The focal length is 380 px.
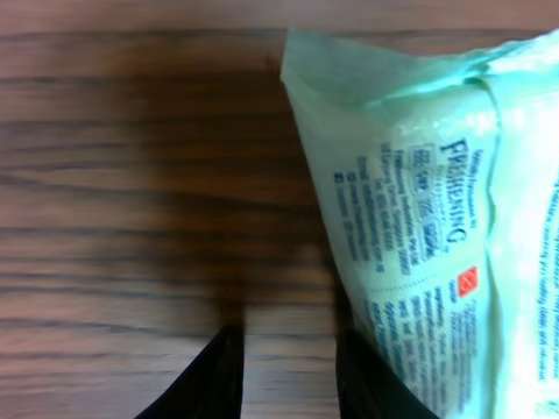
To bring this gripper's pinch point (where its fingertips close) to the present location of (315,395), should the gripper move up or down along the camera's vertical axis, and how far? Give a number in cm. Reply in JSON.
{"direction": "down", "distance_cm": 1.8}

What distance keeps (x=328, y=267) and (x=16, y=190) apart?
72 mm

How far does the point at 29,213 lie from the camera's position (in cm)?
8.4

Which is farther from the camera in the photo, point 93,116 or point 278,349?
point 278,349

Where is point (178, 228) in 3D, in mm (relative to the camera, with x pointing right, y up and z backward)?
(-23, -4, -88)

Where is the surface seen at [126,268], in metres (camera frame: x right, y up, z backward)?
(-0.036, -0.014, -0.089)

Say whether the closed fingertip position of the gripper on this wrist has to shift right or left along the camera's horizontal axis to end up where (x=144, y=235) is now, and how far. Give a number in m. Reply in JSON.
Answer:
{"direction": "left", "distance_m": 0.034}

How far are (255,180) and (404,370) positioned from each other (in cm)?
5.7

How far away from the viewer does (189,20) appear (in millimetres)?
75

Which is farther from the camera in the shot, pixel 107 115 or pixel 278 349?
pixel 278 349

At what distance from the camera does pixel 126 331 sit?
94mm

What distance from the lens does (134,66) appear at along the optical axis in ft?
0.251

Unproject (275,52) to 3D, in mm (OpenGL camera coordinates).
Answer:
(-1, 32, -78)

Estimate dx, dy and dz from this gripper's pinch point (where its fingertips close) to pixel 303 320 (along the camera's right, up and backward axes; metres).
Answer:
(0.003, 0.005, -0.004)

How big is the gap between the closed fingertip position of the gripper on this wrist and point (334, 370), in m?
0.018

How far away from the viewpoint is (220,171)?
85mm

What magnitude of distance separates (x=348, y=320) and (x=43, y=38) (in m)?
0.093

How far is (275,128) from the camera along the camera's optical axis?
3.26 inches

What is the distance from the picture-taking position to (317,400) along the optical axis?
4.21 inches

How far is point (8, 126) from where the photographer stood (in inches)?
3.06

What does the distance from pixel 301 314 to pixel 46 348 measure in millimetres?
63

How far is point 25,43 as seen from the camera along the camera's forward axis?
0.074 meters

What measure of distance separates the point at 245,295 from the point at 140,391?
0.039 m

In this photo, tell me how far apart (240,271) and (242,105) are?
39 millimetres
